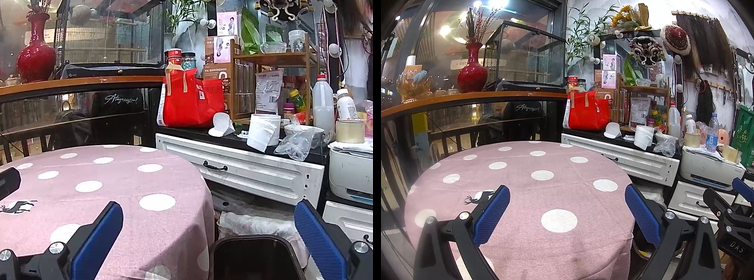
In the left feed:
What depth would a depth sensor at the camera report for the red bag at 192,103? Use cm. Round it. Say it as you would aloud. Ninety-one centimetres.
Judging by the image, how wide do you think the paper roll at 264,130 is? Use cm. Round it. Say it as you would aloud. Ten centimetres.
